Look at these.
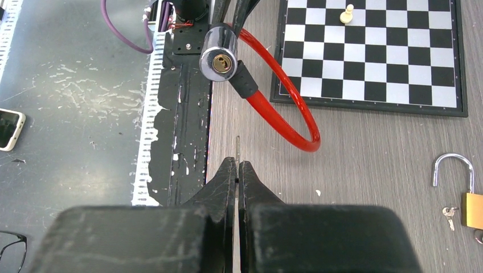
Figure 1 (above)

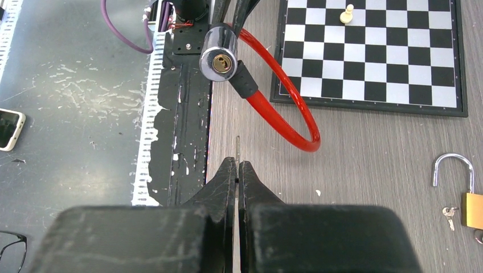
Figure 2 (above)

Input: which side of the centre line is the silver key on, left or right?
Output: right
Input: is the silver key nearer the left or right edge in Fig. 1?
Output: right
